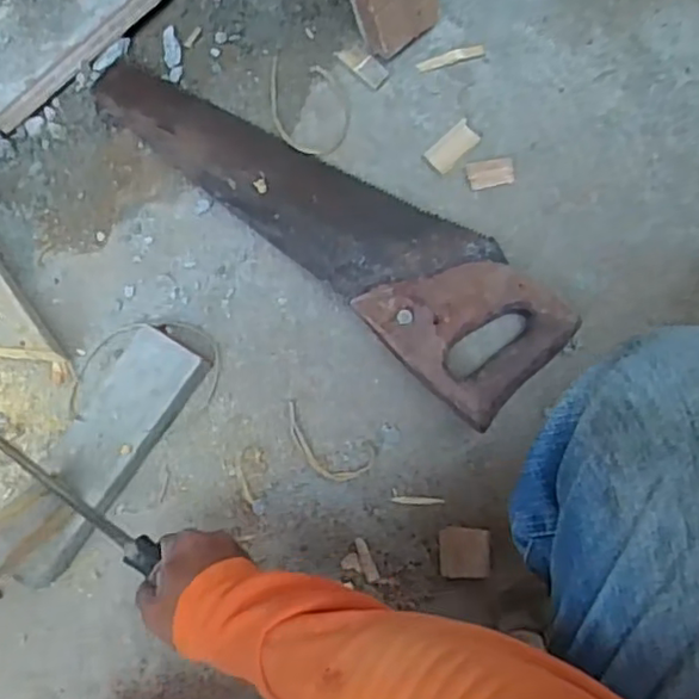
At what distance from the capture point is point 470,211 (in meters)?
0.637

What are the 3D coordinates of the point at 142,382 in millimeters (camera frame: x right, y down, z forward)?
(-170, 27, 601)

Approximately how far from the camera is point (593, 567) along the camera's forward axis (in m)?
0.323

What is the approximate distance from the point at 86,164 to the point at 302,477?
34.8 cm

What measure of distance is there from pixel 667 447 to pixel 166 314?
0.456 metres

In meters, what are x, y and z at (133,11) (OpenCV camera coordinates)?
(-0.202, -0.315, 0.682)

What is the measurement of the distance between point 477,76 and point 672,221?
213 mm

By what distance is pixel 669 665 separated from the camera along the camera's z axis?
29.7 cm

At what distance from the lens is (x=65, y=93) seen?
68.1cm

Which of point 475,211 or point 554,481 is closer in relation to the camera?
point 554,481

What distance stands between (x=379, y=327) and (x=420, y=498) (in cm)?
14.7

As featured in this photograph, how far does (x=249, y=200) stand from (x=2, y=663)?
45.0cm

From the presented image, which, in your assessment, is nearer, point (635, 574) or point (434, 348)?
point (635, 574)

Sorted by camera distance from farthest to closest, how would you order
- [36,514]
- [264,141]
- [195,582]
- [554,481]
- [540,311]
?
[264,141]
[540,311]
[36,514]
[195,582]
[554,481]

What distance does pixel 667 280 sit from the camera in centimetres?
62.2

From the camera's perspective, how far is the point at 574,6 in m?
0.668

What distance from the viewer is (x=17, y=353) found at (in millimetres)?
604

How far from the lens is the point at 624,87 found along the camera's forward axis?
0.655m

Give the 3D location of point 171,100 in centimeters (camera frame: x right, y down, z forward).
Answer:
(-16.0, -22.4, 65.8)

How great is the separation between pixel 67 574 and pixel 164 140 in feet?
1.263

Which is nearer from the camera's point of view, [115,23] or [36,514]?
[36,514]

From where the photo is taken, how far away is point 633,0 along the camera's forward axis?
2.217 feet

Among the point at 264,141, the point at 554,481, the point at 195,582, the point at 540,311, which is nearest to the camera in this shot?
the point at 554,481
